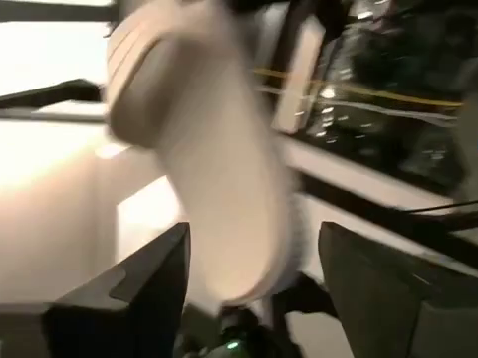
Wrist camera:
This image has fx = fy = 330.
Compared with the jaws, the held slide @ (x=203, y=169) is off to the left.
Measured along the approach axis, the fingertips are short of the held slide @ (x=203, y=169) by 4 in.
